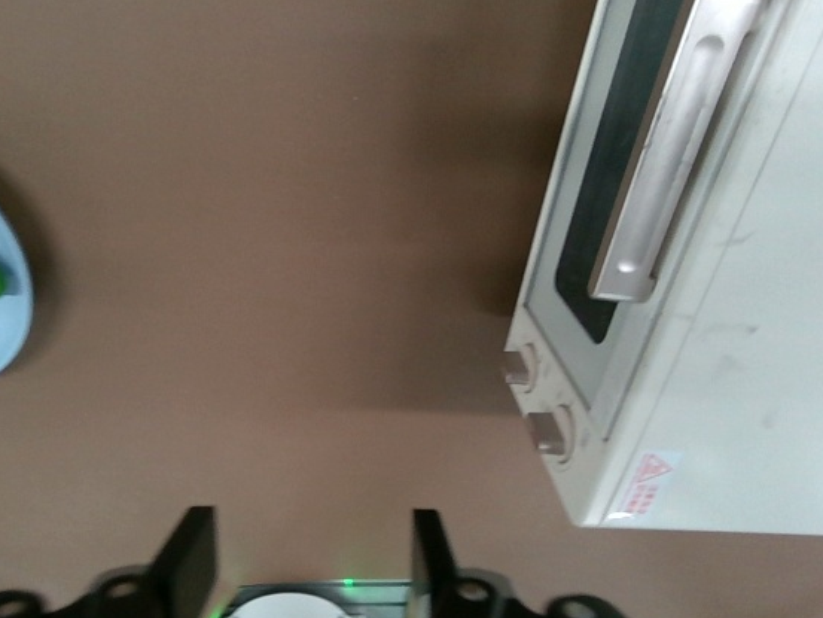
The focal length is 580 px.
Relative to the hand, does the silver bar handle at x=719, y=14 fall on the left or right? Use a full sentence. Relative to the end effector, the silver bar handle at x=719, y=14 falls on the right.
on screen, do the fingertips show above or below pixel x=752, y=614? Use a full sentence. The fingertips appear above pixel x=752, y=614 in the image.
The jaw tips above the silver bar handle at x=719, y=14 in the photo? No.
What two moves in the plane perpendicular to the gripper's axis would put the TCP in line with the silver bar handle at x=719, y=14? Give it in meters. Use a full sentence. The sideways and vertical offset from the gripper's axis to the silver bar handle at x=719, y=14 is 0.147 meters right and 0.164 meters up.
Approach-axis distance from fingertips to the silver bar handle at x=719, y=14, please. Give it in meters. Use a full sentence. To be level with the silver bar handle at x=719, y=14, the gripper must still advance 0.083 meters.
